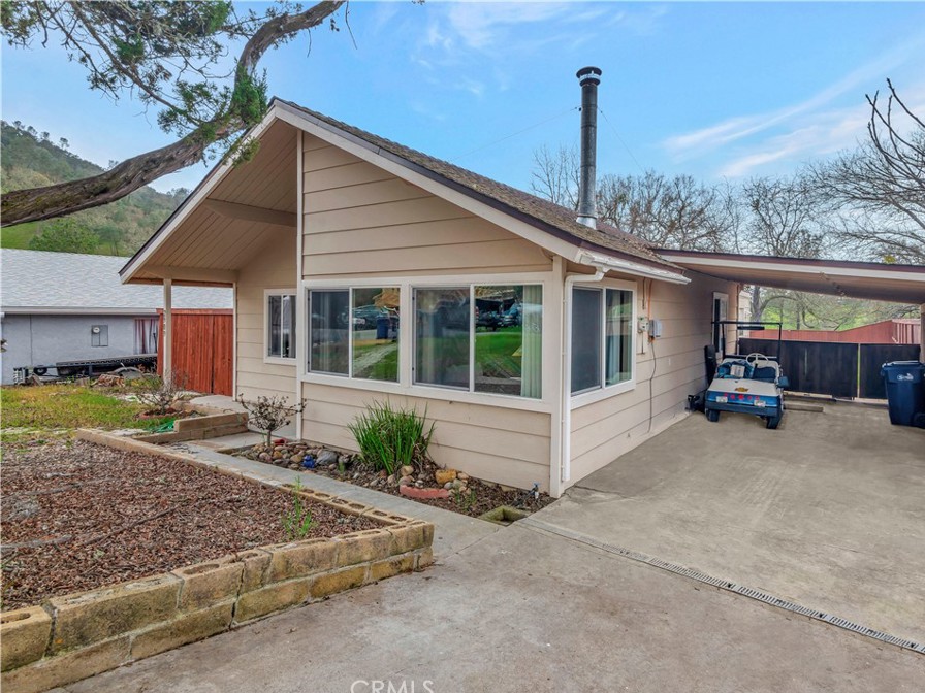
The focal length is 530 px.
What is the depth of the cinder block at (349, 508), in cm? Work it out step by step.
Edges: (324, 499), (368, 511)
Real size ~ 35.4 cm
Size in the image = sqrt((368 - 324)**2 + (511 - 499)**2) = 46 px
Depth = focal length * real size / size in the image = 530 * 35.4 / 46 = 407.9 cm
